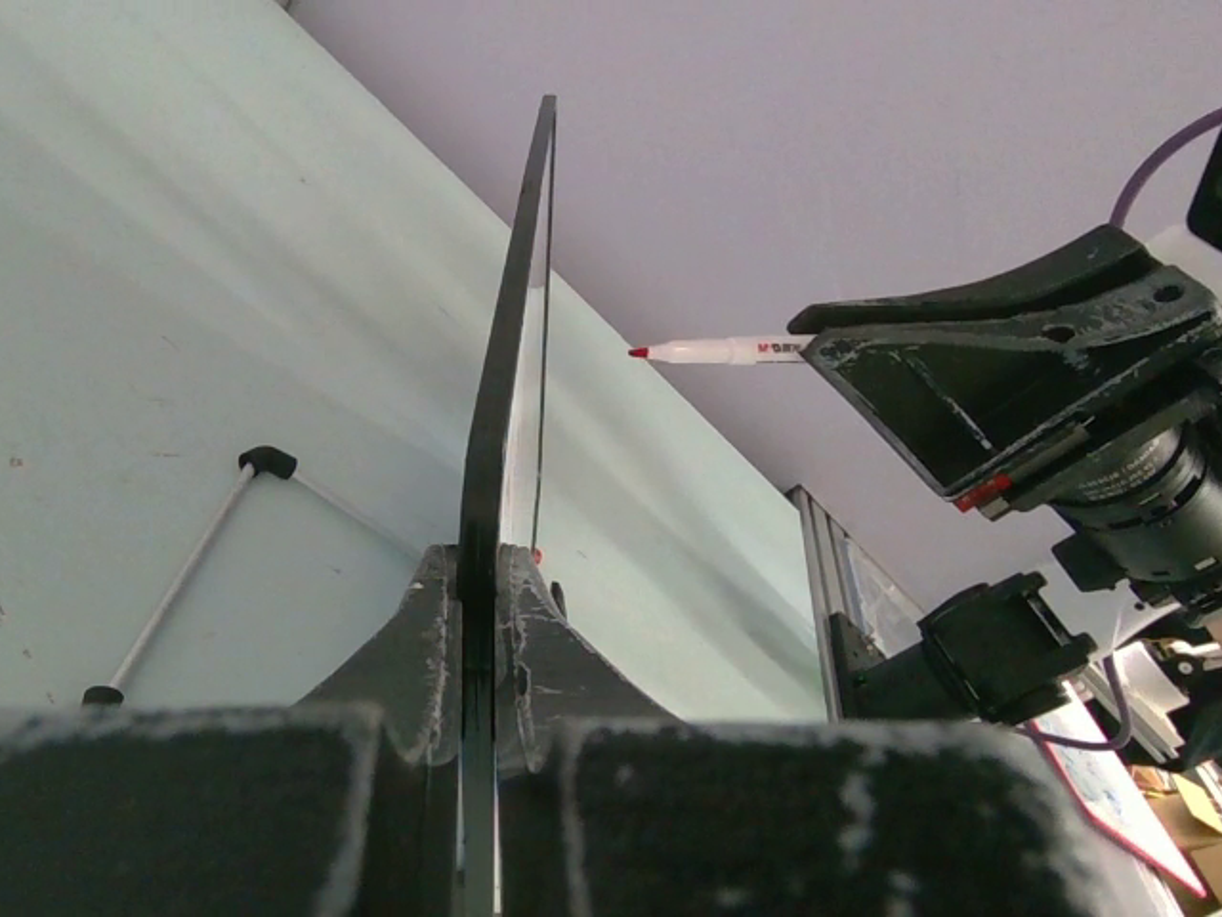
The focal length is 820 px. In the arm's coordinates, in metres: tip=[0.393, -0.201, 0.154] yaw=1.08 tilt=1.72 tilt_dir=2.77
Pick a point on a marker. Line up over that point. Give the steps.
Marker: at (760, 348)
Where the gripper would land: (146, 871)
Offset right in the image ≈ 0.103 m
Offset up in the image ≈ 0.147 m
Image right, in the arm's axes = (cos(yaw), sin(yaw)) = (cos(1.08), sin(1.08)) = (0.471, 0.882)
Image up, in the arm's axes = (-sin(yaw), cos(yaw)) = (-0.882, 0.471)
Move = offset right × image right + offset up × image up = 0.103 × (0.471, 0.882) + 0.147 × (-0.882, 0.471) = (-0.081, 0.160) m
New position = tip + move = (0.393, -0.201) + (-0.081, 0.160) = (0.312, -0.041) m
Length of the move = √((-0.081)² + 0.160²) = 0.179 m
Lined up already (within 0.02 m)? 0.179 ≥ 0.02, so no
